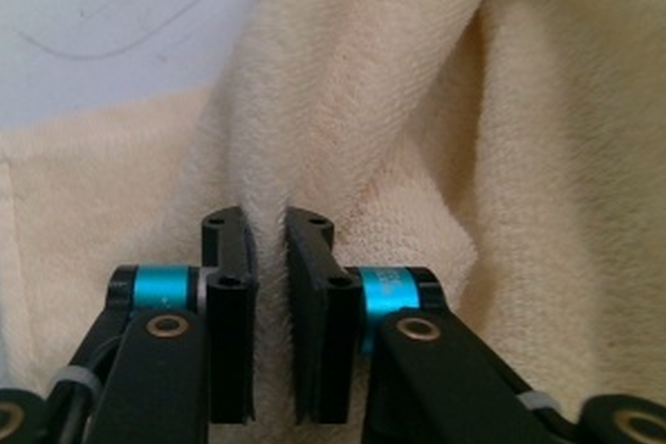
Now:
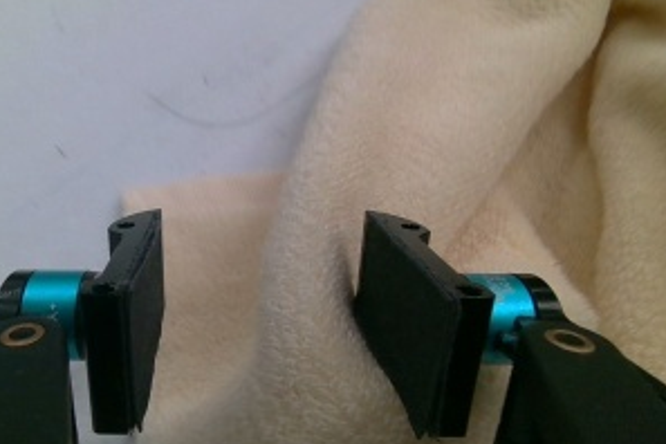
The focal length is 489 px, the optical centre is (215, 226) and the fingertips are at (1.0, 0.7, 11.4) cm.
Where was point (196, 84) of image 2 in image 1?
[71, 17]
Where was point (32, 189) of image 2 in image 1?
out of view
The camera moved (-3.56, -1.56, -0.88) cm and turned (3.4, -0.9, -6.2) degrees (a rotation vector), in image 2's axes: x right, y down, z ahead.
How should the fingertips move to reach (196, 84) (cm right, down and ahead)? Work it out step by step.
In image 1: (71, 17)
Lens distortion: small
With the camera's turn undone = (71, 17) rotated by (-3.4, 0.9, 6.2) degrees = (104, 38)
Disparity in x = 104 - 196 = -92 px
Pixels from centre = 104 - 215 = -111 px
Depth = (focal length × move right - pixels from centre × move ahead) / disparity = (489 × (-3.56) - (-111) × (-0.88)) / (-92) = (-1740.84 - 97.68) / (-92) = -1838.52 / (-92) = 20.0 cm
Right of the camera = (x - centre x) × depth / focal length = (196 - 215) × 20.0 / 489 = -0.8 cm
Down from the camera = (y - centre y) × depth / focal length = (84 - 226) × 20.0 / 489 = -5.8 cm
Offset = (right, down, depth) - fingertips = (-0.8, -5.8, 20.0) - (1.0, 0.7, 11.4) = (-1.8, -6.5, 8.6) cm
Between the fingers? no
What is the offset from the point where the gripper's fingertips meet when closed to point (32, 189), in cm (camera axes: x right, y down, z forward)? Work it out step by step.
In image 1: out of view, so can't triangulate
Depth ≈ 16.7 cm
Right of the camera = (x - centre x) × depth / focal length = (32 - 215) × 16.7 / 489 = -6.2 cm
Down from the camera = (y - centre y) × depth / focal length = (189 - 226) × 16.7 / 489 = -1.3 cm
Offset = (right, down, depth) - fingertips = (-6.2, -1.3, 16.7) - (1.0, 0.7, 11.4) = (-7.2, -2.0, 5.3) cm
Between the fingers? no
